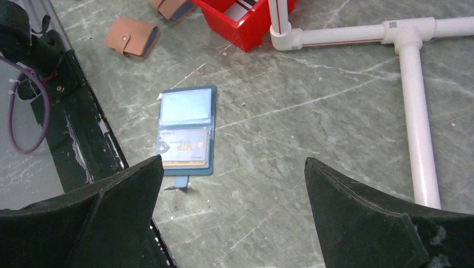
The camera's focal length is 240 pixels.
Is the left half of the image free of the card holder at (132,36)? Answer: No
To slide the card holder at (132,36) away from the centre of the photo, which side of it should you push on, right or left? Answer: Right
